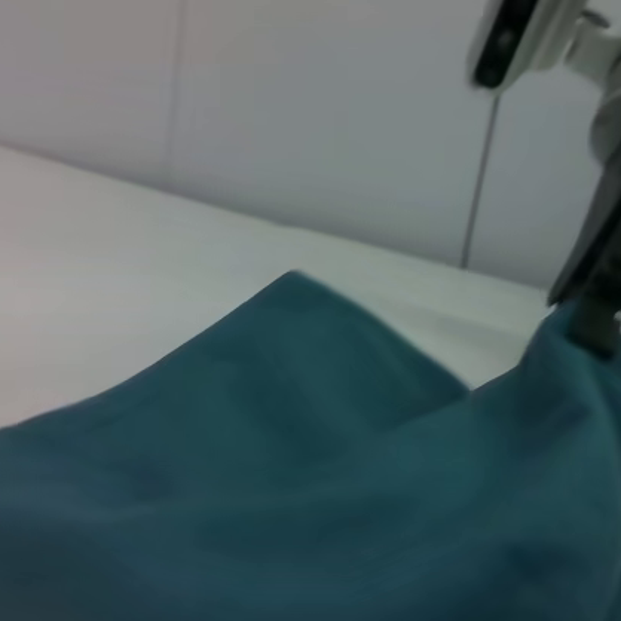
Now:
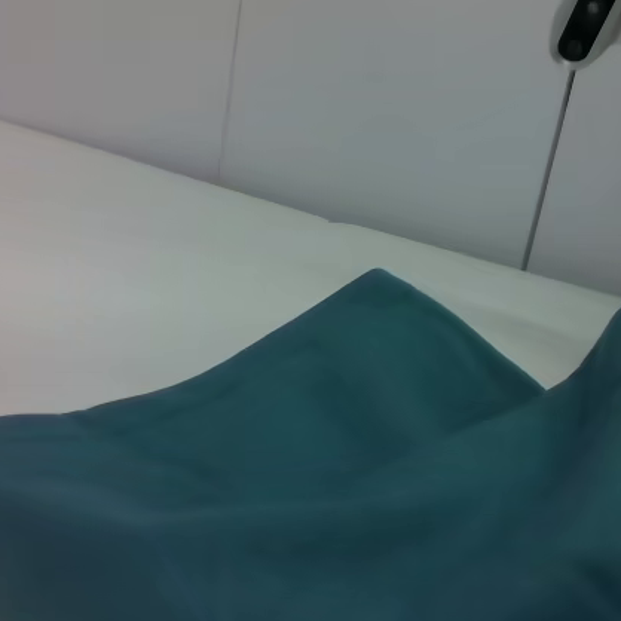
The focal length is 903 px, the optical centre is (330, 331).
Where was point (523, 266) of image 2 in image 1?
[463, 262]
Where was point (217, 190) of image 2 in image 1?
[164, 196]
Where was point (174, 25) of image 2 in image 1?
[117, 34]
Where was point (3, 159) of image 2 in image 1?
out of view
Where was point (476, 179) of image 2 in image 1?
[414, 181]
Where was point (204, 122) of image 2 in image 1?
[149, 128]
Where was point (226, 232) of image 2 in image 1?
[171, 237]
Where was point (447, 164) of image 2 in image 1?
[386, 167]
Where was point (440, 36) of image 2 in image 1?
[376, 44]
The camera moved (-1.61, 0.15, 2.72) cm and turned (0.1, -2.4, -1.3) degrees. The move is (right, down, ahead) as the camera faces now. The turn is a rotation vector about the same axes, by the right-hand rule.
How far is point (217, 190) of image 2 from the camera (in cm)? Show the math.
Same point in image 1: (164, 196)
Lens distortion: small
Without the rotation = (164, 196) rotated by (-0.1, 2.4, 1.3) degrees = (206, 195)
Parallax in x = 206 - 217 = -11 px
Pixels from centre = 206 - 330 = -124 px
Depth = (focal length · move right - pixels from centre · move ahead) / parallax = (903 · (-1.61) - (-124) · 2.72) / (-11) = (-1453.83 - (-337.28)) / (-11) = -1116.55 / (-11) = 101.5 cm
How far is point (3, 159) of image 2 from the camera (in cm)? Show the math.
Same point in image 1: out of view, so can't triangulate
Estimated depth ≈ 94.1 cm
